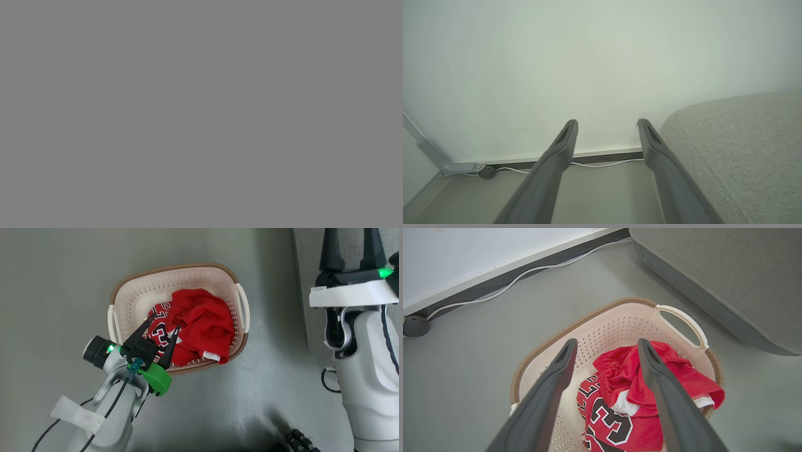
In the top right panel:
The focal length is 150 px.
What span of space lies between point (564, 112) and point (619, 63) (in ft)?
0.748

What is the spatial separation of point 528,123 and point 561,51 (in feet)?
0.893

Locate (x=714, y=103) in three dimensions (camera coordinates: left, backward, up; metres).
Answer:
(-0.214, -0.290, 0.014)

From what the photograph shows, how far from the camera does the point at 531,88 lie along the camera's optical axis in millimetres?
451

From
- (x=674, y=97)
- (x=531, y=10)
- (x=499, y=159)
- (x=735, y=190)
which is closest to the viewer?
(x=735, y=190)

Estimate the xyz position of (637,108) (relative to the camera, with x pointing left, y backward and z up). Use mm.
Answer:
(-111, -483, 8)

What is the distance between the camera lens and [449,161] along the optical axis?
0.603m

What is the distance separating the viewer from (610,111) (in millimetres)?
490

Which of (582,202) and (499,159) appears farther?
(499,159)

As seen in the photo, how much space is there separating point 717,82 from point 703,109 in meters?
0.216

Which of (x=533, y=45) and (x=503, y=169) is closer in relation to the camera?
(x=533, y=45)

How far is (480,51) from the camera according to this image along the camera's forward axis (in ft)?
1.300

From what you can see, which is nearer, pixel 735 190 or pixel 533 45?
pixel 735 190

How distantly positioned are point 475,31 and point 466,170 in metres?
0.515

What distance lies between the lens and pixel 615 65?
1.363 ft

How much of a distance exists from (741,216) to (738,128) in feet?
0.400

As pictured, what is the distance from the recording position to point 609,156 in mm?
571

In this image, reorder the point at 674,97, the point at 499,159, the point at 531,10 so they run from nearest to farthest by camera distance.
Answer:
the point at 531,10 < the point at 674,97 < the point at 499,159

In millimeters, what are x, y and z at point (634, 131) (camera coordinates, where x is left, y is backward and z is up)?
(-111, -527, -70)

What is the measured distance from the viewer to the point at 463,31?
370 millimetres

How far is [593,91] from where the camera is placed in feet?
1.498

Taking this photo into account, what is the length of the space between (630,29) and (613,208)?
0.484 metres

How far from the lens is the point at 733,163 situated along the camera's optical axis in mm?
182
